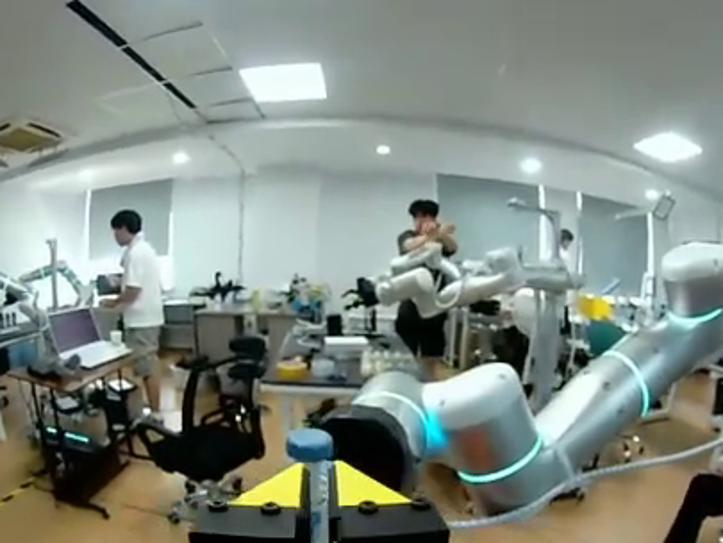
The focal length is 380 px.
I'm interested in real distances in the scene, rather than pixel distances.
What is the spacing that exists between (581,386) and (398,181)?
4.808 meters

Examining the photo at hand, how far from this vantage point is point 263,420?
2722 mm

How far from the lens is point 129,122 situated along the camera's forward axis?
2.920 meters

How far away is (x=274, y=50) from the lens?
218.2 cm

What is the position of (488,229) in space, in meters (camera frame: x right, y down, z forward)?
(1.751, -0.608, 5.033)

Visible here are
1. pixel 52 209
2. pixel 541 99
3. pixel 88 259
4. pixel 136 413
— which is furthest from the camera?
pixel 88 259

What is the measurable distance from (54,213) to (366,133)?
463.7 centimetres

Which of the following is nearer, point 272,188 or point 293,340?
point 293,340

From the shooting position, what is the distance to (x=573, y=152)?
3511 mm

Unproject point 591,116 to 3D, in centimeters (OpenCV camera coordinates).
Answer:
(209.7, -145.4, 277.1)

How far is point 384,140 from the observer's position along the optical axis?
382.2 centimetres

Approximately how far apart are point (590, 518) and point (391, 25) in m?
2.952

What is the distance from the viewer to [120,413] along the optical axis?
202.7 cm

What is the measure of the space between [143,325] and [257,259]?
102.61 inches

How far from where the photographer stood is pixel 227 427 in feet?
5.292

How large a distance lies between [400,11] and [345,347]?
186.8cm

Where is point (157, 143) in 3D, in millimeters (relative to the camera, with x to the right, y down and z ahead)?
(-2016, -1384, 3336)

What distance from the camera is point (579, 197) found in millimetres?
5092

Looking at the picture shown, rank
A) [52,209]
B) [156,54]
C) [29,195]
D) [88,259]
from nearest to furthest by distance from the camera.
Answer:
1. [156,54]
2. [29,195]
3. [52,209]
4. [88,259]

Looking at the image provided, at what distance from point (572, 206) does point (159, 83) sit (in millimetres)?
5514

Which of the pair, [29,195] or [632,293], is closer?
[29,195]

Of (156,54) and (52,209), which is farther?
(52,209)

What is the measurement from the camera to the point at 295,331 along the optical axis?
2.341 metres
